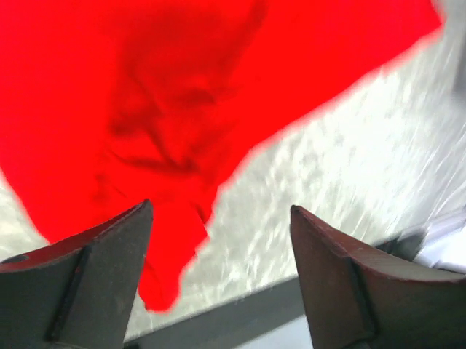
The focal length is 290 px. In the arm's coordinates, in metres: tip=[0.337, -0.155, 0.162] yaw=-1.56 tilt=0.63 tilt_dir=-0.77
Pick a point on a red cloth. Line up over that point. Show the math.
Red cloth: pixel (135, 101)
Spot straight below the gripper: (157, 135)
Gap right in the image: about -0.016 m
Gap up in the image: about 0.033 m
Image right, in the arm's axes = (cos(yaw), sin(yaw)) = (cos(-1.56), sin(-1.56)) = (0.011, -1.000)
Image up, in the arm's axes = (-sin(yaw), cos(yaw)) = (1.000, 0.011)
Move = gap right * image right + gap up * image up = -0.016 * (0.011, -1.000) + 0.033 * (1.000, 0.011) = (0.033, 0.016) m
Target = tip + move = (0.337, -0.155) + (0.033, 0.016) = (0.370, -0.139) m
Length of the move = sqrt(0.033^2 + 0.016^2) = 0.037 m
Lined up before moving (within 0.02 m)? 0.037 >= 0.02, so no
